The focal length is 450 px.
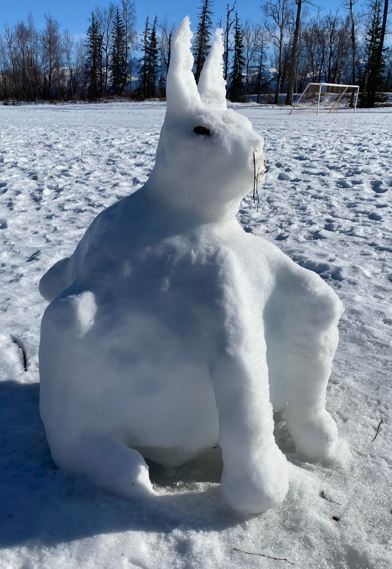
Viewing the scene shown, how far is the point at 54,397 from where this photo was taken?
1.59 metres

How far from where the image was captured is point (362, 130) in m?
11.8

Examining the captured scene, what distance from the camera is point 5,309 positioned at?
320cm

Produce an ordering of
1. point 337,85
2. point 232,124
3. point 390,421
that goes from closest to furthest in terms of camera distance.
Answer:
point 232,124, point 390,421, point 337,85

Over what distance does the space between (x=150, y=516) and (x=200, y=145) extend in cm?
125

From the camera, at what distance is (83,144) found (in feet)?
31.4

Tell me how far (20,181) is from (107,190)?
4.54ft

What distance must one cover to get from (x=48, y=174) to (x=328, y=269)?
198 inches

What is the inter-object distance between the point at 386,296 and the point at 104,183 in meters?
4.66

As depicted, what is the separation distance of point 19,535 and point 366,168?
719cm

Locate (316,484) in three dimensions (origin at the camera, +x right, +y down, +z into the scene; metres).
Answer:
(0.45, 0.74, 1.68)

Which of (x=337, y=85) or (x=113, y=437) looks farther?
(x=337, y=85)

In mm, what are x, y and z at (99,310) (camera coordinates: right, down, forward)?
(-322, 88, 1517)

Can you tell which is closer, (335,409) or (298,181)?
(335,409)

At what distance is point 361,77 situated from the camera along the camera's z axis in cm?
3089

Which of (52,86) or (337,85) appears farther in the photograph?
(52,86)

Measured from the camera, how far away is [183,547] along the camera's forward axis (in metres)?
1.40

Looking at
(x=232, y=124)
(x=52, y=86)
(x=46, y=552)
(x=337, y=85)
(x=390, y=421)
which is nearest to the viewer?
(x=46, y=552)

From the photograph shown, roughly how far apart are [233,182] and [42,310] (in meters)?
2.08

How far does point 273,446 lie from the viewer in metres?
1.51

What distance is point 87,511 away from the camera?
1.47 meters

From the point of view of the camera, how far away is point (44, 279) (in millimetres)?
2094

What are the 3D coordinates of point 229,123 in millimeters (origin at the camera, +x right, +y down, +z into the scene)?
(120, -575, 1609)
